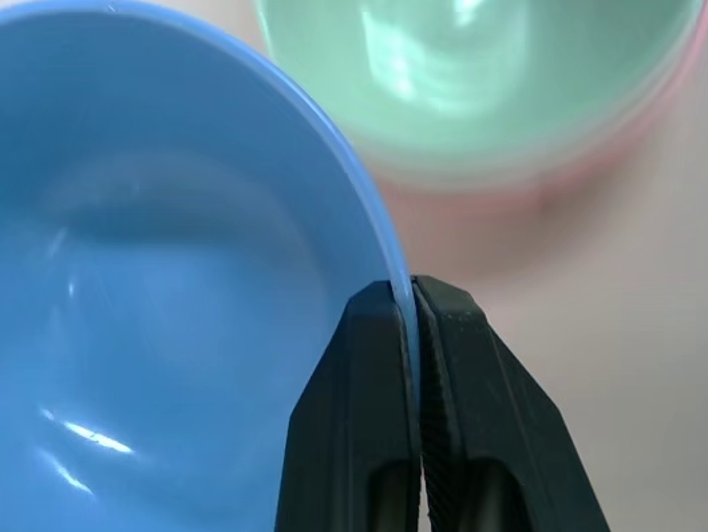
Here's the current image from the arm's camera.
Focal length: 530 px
The photo places the point at column 221, row 287 at a depth of 0.13 m.
Looking at the point at column 617, row 240 and the point at column 189, row 158, the one further back is the point at column 617, row 240.
The estimated depth of the point at column 194, row 290 from the camera is 0.13 m.
The point at column 178, row 253 has a depth from the camera of 0.13 m.
The distance from the camera to the point at column 244, row 437 is 0.13 m.
In this image, the depth of the point at column 237, row 207 is roughly 0.13 m.
In the real scene, the point at column 178, row 253 and the point at column 617, row 240 are separated by 0.15 m, point to point.
